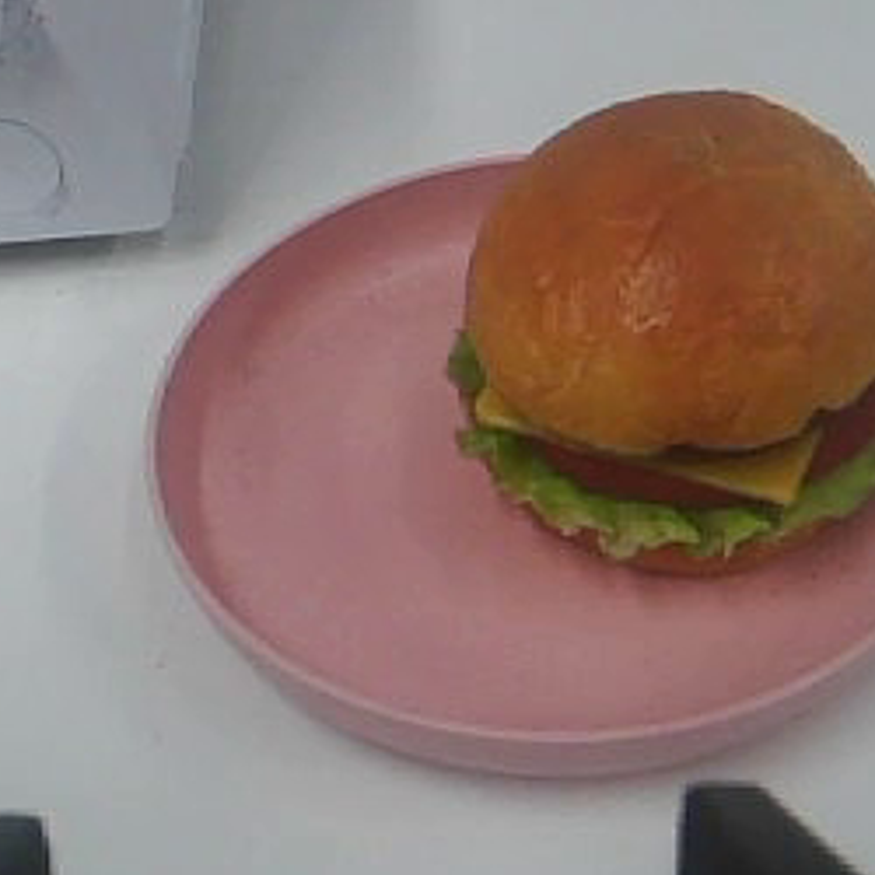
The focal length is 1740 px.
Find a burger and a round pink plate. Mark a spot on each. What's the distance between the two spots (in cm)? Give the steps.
Burger: pixel (680, 372), depth ≈ 38.0 cm
Round pink plate: pixel (348, 547), depth ≈ 45.6 cm
Gap in the image plane ≈ 8.3 cm
Depth gap = 45.6 - 38.0 = 7.6 cm
Total distance = √(gap in the image plane² + depth gap²) = √(8.3² + 7.6²) = 11.3 cm
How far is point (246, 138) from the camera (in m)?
0.589
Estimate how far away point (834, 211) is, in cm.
38.9
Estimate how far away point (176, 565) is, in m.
0.427
